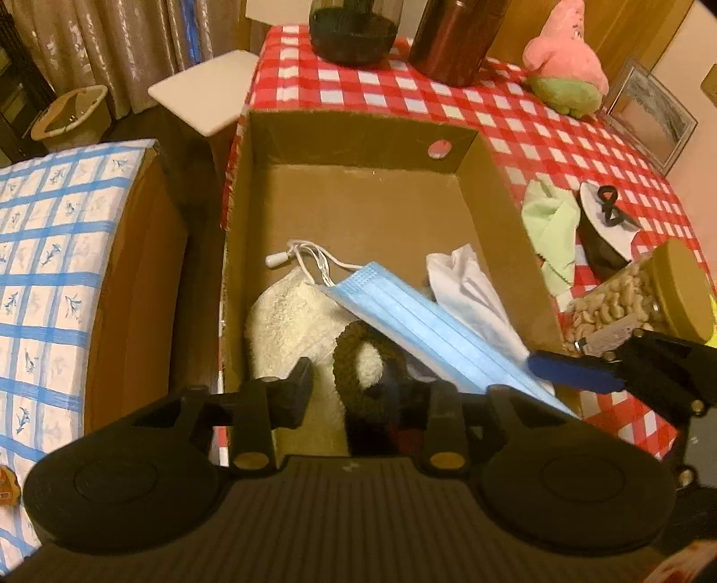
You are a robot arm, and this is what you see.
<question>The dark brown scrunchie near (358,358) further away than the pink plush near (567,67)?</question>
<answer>no</answer>
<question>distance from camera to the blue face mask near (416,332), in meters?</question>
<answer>0.175 m</answer>
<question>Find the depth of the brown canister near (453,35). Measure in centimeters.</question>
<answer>36.1 cm</answer>
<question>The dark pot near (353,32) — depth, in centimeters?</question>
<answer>35.5 cm</answer>
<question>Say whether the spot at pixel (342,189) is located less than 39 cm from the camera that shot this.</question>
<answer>yes</answer>
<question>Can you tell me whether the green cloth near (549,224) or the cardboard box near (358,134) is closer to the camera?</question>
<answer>the cardboard box</answer>
